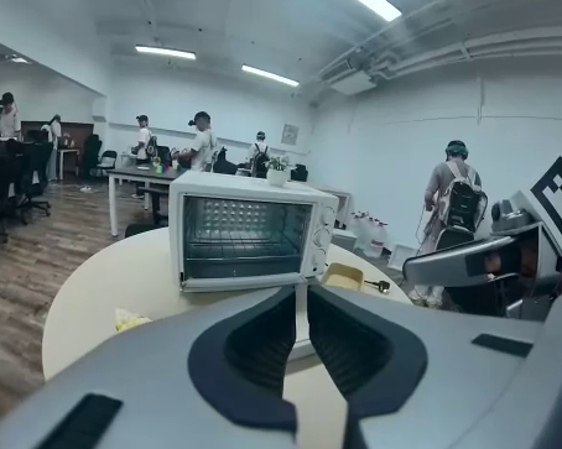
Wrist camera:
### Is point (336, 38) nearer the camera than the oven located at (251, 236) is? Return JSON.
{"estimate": false}

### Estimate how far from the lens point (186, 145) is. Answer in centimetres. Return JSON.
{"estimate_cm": 389.5}

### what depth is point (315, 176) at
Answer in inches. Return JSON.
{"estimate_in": 179.7}

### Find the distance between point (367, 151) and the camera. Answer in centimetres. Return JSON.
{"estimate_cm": 300.9}

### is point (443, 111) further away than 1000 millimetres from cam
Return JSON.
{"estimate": true}

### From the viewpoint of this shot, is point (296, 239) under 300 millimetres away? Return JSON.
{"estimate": false}

